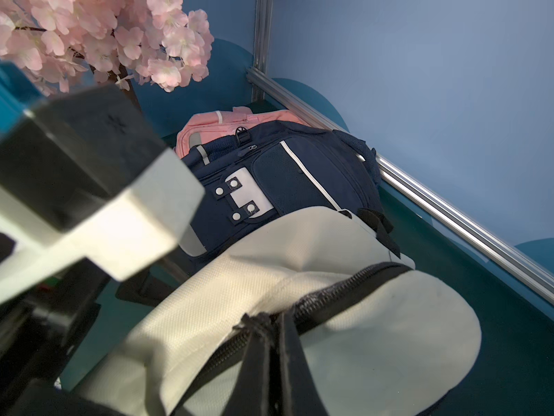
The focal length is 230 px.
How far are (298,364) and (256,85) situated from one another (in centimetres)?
85.3

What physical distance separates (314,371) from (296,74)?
75.2 cm

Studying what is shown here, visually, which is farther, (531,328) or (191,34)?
(531,328)

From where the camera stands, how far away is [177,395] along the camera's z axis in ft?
0.367

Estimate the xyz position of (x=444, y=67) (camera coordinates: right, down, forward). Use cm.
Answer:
(31.0, -24.3, 44.8)

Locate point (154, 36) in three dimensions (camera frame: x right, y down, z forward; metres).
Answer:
(-0.166, -0.215, 0.299)

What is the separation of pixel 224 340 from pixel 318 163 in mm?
456

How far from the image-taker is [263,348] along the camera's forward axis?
0.247 ft

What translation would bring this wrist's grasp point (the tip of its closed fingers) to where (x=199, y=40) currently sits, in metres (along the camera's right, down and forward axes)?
(-0.105, -0.264, 0.213)

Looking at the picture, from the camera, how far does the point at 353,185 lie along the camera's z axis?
0.520 meters

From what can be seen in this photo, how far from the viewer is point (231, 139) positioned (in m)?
0.524

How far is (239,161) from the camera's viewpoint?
20.33 inches

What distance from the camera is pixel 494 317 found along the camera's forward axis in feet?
1.599

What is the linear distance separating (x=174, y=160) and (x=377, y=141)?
24.70 inches

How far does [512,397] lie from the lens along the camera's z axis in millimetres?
411

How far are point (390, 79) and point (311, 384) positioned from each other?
60.7 cm

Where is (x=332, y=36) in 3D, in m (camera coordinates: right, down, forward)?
(0.136, -0.399, 0.582)

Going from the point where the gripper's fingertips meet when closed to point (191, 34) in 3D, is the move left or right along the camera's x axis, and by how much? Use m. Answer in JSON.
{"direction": "left", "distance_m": 0.112}

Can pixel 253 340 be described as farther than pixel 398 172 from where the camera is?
No

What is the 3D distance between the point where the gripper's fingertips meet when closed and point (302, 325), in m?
0.015

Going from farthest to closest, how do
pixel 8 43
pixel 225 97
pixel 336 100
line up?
pixel 225 97, pixel 336 100, pixel 8 43

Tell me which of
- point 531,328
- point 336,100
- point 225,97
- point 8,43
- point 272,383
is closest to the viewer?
point 272,383

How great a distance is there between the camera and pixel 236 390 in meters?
0.062

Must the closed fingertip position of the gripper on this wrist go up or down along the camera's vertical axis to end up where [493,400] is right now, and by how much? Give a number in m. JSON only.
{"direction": "down", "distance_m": 0.238}

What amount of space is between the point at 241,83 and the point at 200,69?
52.2cm

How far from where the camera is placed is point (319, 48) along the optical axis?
24.52 inches
